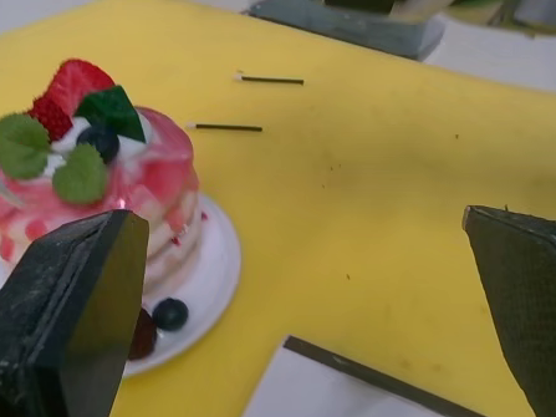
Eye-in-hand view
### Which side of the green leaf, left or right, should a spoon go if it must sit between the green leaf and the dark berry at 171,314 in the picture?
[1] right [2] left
[1]

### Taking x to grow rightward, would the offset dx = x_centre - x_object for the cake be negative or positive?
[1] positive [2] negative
[1]

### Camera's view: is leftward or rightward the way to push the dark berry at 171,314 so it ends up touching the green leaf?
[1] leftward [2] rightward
[1]

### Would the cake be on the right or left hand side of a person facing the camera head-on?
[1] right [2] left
[1]

